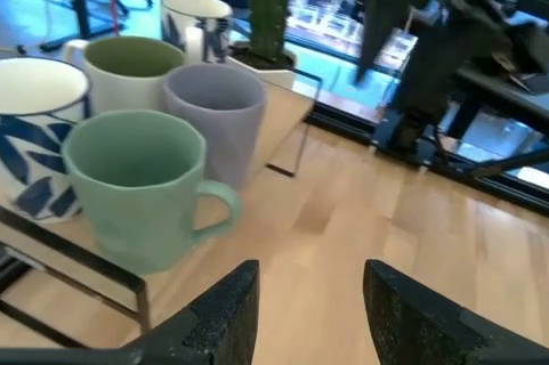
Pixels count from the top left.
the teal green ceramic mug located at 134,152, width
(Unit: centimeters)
9.2

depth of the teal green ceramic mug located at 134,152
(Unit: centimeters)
27.5

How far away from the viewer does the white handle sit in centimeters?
35.4

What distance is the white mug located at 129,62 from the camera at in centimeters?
37.2

